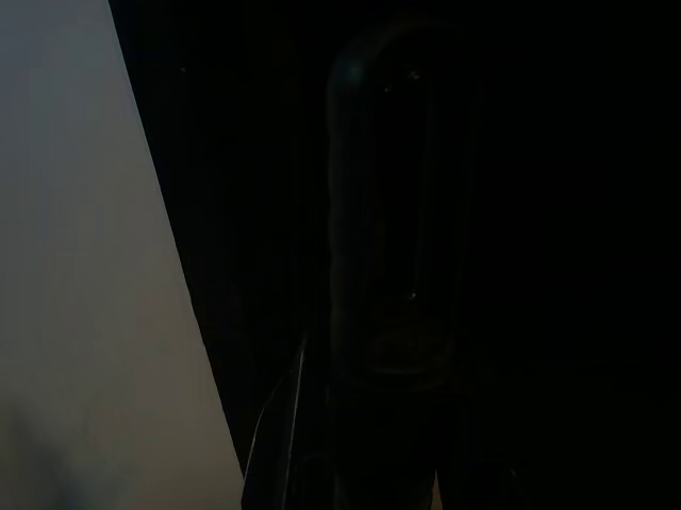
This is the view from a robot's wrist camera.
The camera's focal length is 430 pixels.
spatial distance point (271,441) to point (297,438) (inches): 0.2
distance point (295,442) to point (291,460) (inches): 0.2
point (295,442) distance to camera (inches): 2.9
camera-to-point (271,441) distance (inches): 2.8
point (297,438) distance to camera (inches): 2.9
point (295,486) depth (inches): 2.5
